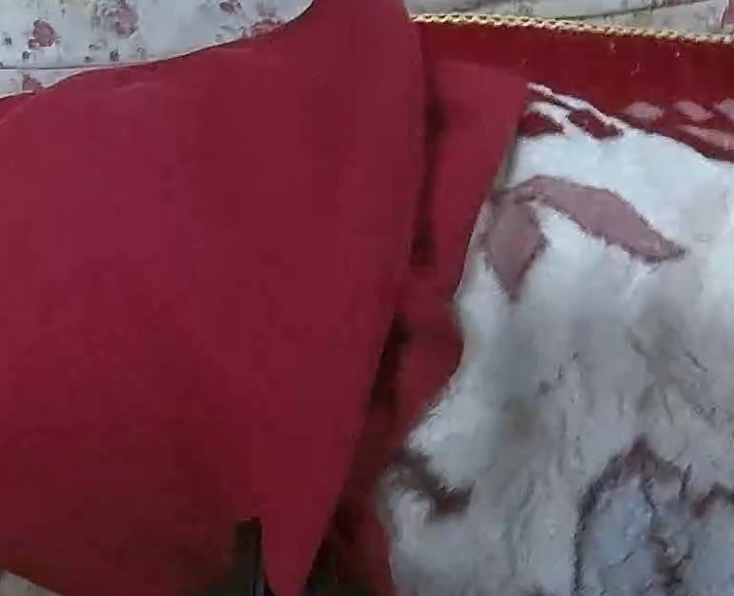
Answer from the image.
What is the true 3D distance from the surface at (110, 455) to the dark red cloth garment at (111, 304)? Use a full sentence.
The surface at (110, 455) and the dark red cloth garment at (111, 304) sit about 4.2 centimetres from each other.
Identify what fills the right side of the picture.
It is a fluffy white blanket or rug with a pinkish, leaf-like pattern and a red border.
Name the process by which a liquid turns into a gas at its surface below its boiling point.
Evaporation
How far is the plush white floral blanket at (710, 352) from me, looking through this camera? Use a full sentence.
The distance from the camera to the plush white floral blanket at (710, 352) comes out to 15.0 centimetres.
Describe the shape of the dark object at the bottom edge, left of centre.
Narrow, upright strip
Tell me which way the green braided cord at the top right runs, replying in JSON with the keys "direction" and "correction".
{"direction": "roughly horizontal, sloping slightly down to the right", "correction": "the braided cord is gold, not green"}
